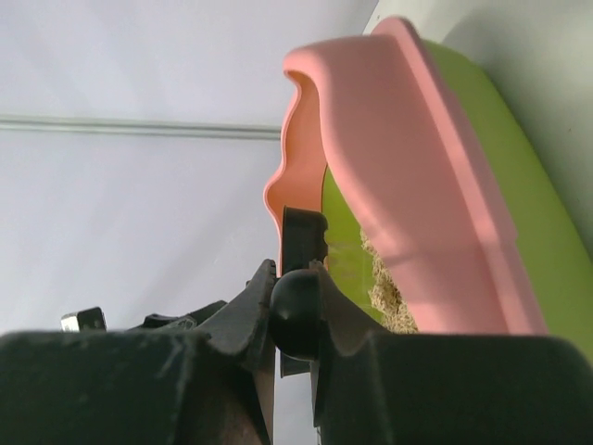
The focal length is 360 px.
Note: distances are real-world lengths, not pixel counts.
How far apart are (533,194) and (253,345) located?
193 millimetres

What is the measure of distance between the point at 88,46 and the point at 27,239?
46.9cm

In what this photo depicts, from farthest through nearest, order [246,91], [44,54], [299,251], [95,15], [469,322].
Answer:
[246,91] → [44,54] → [95,15] → [299,251] → [469,322]

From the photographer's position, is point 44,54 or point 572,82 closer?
point 572,82

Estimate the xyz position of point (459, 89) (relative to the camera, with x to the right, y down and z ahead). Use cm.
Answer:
(10.1, -8.5, 22.4)

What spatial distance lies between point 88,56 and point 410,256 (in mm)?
696

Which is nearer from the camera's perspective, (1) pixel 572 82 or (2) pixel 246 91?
(1) pixel 572 82

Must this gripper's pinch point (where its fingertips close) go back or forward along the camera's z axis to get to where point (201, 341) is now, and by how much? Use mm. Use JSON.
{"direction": "back", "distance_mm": 110}

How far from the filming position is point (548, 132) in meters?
0.227

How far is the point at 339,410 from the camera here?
0.197 ft

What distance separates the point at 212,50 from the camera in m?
0.624

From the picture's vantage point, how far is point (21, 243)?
0.804 m

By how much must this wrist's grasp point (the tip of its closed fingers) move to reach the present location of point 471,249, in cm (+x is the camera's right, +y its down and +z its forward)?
(8.3, -0.6, 2.1)

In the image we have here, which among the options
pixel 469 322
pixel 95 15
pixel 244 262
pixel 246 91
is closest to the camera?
pixel 469 322

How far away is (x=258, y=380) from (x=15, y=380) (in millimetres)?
42

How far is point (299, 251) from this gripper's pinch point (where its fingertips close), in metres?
0.048

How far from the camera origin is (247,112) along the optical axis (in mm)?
849

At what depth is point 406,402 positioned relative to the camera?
0.031 metres

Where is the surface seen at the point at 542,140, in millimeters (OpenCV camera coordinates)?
(158, -55, 231)

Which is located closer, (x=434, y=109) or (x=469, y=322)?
(x=469, y=322)

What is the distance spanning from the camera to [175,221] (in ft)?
2.871

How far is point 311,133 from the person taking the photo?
1.263ft

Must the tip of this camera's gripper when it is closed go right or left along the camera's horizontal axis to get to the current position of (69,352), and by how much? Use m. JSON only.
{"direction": "left", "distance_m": 0.020}

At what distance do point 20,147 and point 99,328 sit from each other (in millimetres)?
653

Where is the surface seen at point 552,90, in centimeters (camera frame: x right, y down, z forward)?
(16.0, -8.5, 22.4)

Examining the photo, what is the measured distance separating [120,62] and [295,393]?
78.5cm

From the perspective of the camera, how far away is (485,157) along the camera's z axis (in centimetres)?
18.3
